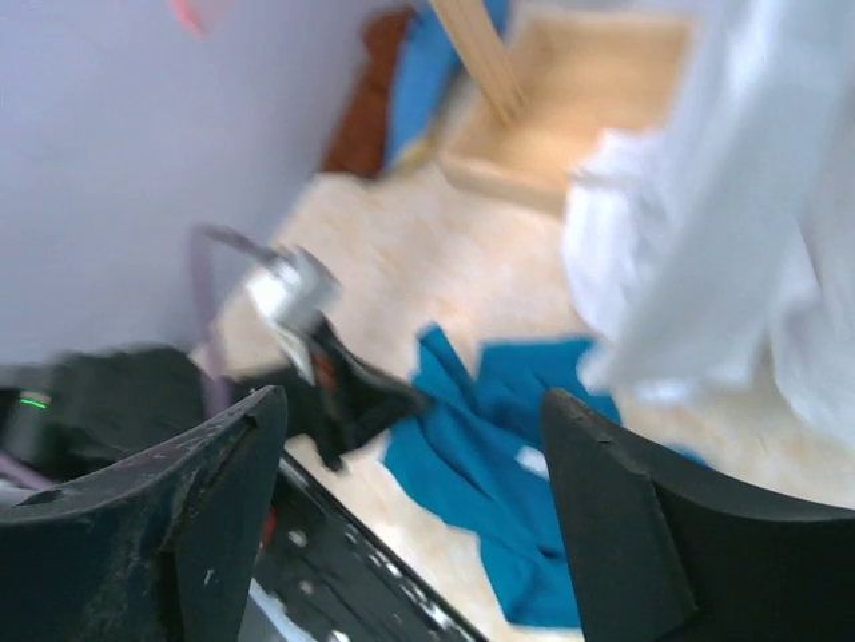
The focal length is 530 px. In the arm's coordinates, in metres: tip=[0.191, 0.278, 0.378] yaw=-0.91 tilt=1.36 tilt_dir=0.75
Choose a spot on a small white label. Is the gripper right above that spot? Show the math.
Small white label: at (529, 458)
Spot straight below the gripper: (594, 527)
Error right in the picture ≈ -0.036 m
Error up in the picture ≈ 0.050 m
Picture right, in the arm's axes = (cos(yaw), sin(yaw)) = (cos(-0.91), sin(-0.91)) = (0.614, -0.790)
Picture up, in the arm's axes = (-sin(yaw), cos(yaw)) = (0.790, 0.614)
Move = error right × picture right + error up × picture up = -0.036 × (0.614, -0.790) + 0.050 × (0.790, 0.614) = (0.017, 0.059) m
Target = tip + move = (0.191, 0.278) + (0.017, 0.059) = (0.208, 0.337) m
Distance to move = √(0.017² + 0.059²) = 0.061 m
Lined up (within 0.02 m)? 0.061 ≥ 0.02, so no
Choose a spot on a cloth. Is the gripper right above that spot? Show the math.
Cloth: at (468, 460)
Spot straight below the gripper: (594, 527)
Error right in the picture ≈ -0.084 m
Error up in the picture ≈ 0.047 m
Picture right, in the arm's axes = (cos(yaw), sin(yaw)) = (cos(-0.91), sin(-0.91)) = (0.614, -0.790)
Picture up, in the arm's axes = (-sin(yaw), cos(yaw)) = (0.790, 0.614)
Move = error right × picture right + error up × picture up = -0.084 × (0.614, -0.790) + 0.047 × (0.790, 0.614) = (-0.014, 0.095) m
Target = tip + move = (0.191, 0.278) + (-0.014, 0.095) = (0.177, 0.373) m
Distance to move = √((-0.014)² + 0.095²) = 0.096 m
Lined up (within 0.02 m)? 0.096 ≥ 0.02, so no
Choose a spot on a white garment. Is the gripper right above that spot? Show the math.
White garment: at (719, 224)
Spot straight below the gripper: (594, 527)
Error right in the picture ≈ 0.091 m
Error up in the picture ≈ 0.047 m
Picture right, in the arm's axes = (cos(yaw), sin(yaw)) = (cos(-0.91), sin(-0.91)) = (0.614, -0.790)
Picture up, in the arm's axes = (-sin(yaw), cos(yaw)) = (0.790, 0.614)
Move = error right × picture right + error up × picture up = 0.091 × (0.614, -0.790) + 0.047 × (0.790, 0.614) = (0.093, -0.043) m
Target = tip + move = (0.191, 0.278) + (0.093, -0.043) = (0.284, 0.235) m
Distance to move = √(0.093² + (-0.043)²) = 0.102 m
Lined up (within 0.02 m)? 0.102 ≥ 0.02, so no
